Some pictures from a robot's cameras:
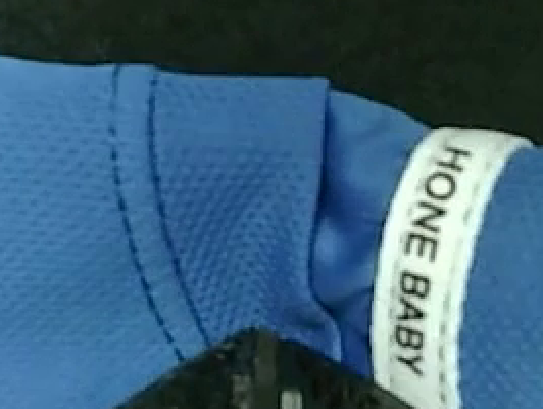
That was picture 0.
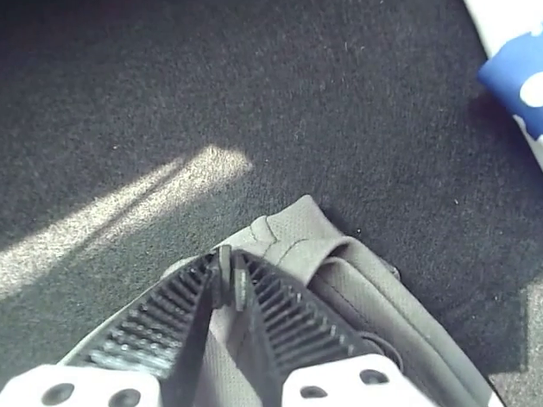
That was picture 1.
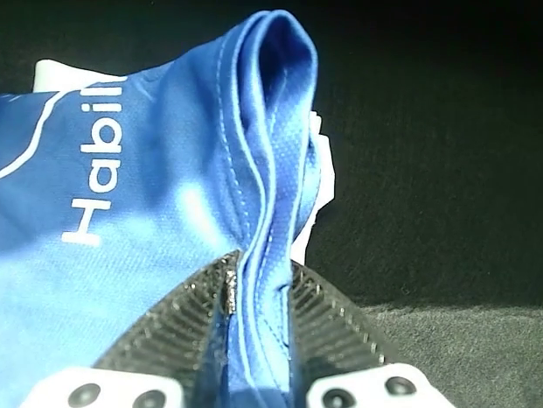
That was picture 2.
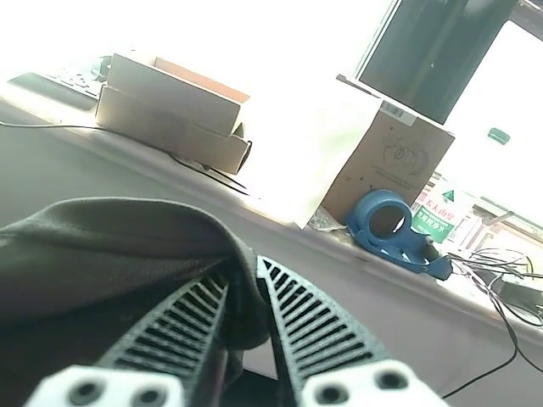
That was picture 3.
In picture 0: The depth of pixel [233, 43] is 13.8cm.
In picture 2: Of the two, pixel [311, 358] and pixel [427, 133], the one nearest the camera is pixel [311, 358].
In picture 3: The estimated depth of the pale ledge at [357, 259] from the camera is 56.6cm.
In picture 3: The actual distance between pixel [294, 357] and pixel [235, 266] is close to 4.7cm.
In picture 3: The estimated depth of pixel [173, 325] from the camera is 9.7cm.
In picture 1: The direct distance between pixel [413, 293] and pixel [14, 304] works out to 15.5cm.
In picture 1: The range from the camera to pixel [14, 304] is 15.2cm.
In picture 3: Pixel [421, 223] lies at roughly 68.3cm from the camera.
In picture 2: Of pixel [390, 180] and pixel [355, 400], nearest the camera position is pixel [355, 400].
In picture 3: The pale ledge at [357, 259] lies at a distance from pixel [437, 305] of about 15.0cm.
